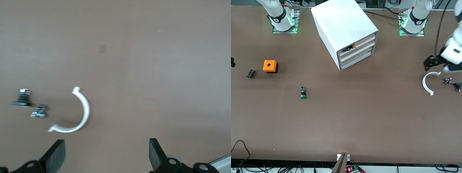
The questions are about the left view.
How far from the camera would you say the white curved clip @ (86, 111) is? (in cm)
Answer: ~52.2 cm.
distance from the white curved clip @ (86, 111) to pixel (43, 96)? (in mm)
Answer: ~174 mm.
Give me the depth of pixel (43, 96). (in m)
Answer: ~0.535 m.
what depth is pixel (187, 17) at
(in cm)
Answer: ~50.0 cm.
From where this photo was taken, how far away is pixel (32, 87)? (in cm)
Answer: ~53.4 cm.
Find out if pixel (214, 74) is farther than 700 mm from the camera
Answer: No.
